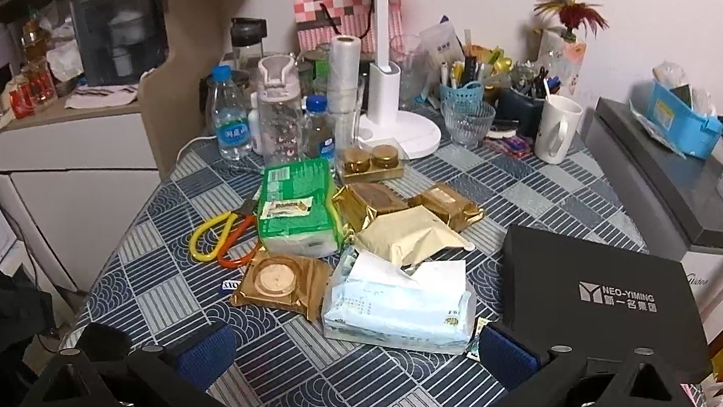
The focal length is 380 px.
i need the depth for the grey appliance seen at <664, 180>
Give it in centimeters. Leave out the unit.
58.9
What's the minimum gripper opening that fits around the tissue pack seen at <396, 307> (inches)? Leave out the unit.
3.3
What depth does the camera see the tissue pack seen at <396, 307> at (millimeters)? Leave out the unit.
374
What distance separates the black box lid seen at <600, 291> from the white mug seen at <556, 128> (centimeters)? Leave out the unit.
35.1
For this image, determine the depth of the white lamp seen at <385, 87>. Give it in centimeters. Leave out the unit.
66.7
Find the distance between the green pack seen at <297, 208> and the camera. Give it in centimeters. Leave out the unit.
47.6
